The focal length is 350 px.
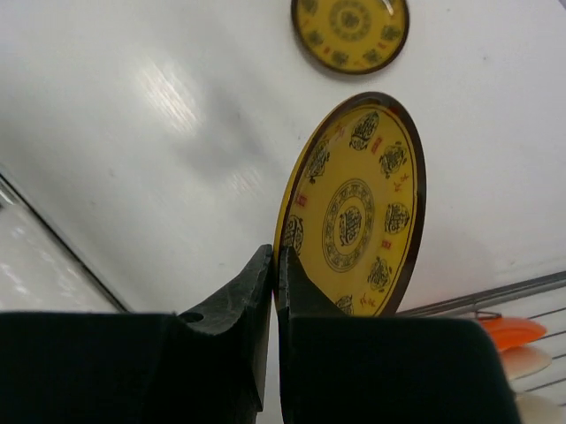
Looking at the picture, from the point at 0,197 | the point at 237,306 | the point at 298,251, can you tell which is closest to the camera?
the point at 237,306

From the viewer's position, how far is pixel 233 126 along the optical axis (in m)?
0.41

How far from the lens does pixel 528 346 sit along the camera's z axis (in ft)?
1.02

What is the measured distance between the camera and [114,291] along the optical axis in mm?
390

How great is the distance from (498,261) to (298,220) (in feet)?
1.33

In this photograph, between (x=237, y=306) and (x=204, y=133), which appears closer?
(x=237, y=306)

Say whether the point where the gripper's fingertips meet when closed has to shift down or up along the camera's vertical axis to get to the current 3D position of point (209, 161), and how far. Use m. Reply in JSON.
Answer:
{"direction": "up", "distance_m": 0.076}

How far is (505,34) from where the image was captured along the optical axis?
471 mm

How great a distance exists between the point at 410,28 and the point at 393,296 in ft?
1.26

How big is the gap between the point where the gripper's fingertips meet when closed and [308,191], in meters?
0.04

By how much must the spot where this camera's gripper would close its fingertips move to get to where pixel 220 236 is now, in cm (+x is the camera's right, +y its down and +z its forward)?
(-7.7, 1.3, 26.0)

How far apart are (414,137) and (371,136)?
34mm

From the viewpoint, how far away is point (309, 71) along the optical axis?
0.43 metres

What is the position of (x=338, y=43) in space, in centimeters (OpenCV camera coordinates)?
(5.9, -20.6, 42.9)

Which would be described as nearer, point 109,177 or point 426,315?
point 109,177

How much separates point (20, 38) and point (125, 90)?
0.12 m

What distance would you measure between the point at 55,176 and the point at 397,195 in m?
0.37

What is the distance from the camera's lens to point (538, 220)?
0.47 metres

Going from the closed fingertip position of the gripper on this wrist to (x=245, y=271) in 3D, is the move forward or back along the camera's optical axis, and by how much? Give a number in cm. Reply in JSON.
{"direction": "back", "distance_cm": 4.1}

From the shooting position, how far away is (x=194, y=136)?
408mm

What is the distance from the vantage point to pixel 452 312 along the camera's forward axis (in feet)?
1.46

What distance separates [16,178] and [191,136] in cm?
19.6

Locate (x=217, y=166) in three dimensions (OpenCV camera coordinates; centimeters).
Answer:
(-8.6, -5.1, 41.1)

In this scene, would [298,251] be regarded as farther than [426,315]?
No

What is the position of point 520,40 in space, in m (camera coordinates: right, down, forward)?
(0.317, -0.234, 0.474)

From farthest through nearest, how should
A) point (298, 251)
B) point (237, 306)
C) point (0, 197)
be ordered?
point (0, 197), point (298, 251), point (237, 306)

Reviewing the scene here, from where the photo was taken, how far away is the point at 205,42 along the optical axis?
0.41 meters
